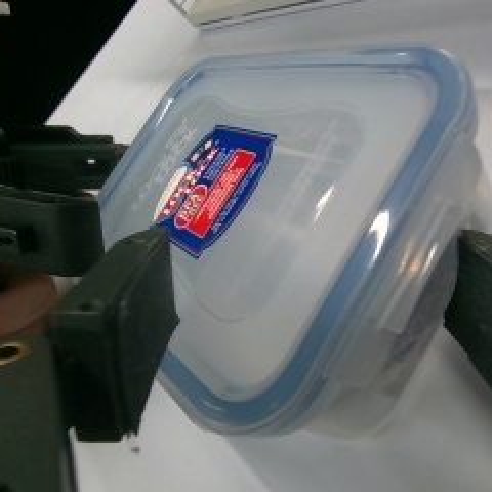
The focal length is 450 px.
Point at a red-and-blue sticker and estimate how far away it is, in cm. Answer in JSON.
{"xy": [206, 199], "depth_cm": 12.6}
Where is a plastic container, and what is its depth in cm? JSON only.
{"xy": [300, 165], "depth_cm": 10.8}
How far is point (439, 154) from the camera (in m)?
0.086
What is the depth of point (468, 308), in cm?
8.7
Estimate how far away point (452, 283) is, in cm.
9.2
